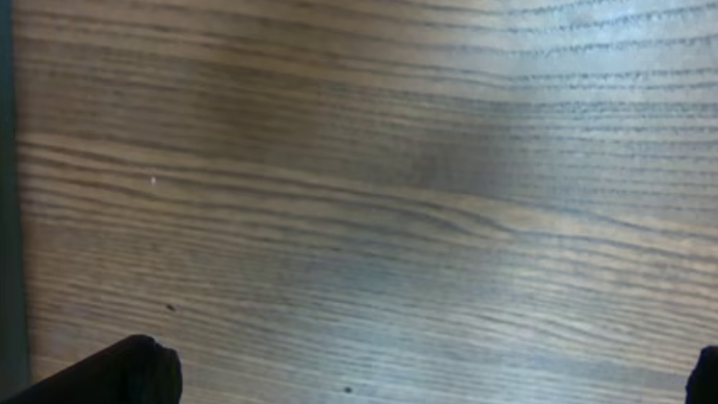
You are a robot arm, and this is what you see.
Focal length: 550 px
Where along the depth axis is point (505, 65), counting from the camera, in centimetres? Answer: 21.3 centimetres from the camera.
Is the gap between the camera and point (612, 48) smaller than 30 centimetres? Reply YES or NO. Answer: YES
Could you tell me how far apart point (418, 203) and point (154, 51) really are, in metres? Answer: It's about 0.126 metres.
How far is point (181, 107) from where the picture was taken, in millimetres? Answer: The camera is 241 millimetres from point (181, 107).
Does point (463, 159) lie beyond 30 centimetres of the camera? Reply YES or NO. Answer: NO
